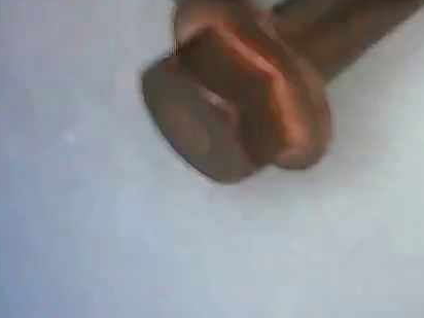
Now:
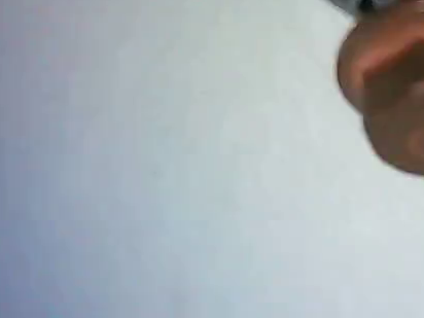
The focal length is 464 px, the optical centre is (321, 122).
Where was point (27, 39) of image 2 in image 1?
out of view
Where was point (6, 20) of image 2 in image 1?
out of view
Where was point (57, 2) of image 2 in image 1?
out of view
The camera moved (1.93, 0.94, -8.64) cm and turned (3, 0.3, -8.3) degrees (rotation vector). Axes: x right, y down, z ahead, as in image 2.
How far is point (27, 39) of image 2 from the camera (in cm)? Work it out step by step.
Same point in image 1: out of view, so can't triangulate
Depth: about 23.3 cm
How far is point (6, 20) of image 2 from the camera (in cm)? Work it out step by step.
Same point in image 1: out of view, so can't triangulate
Depth: about 23.1 cm
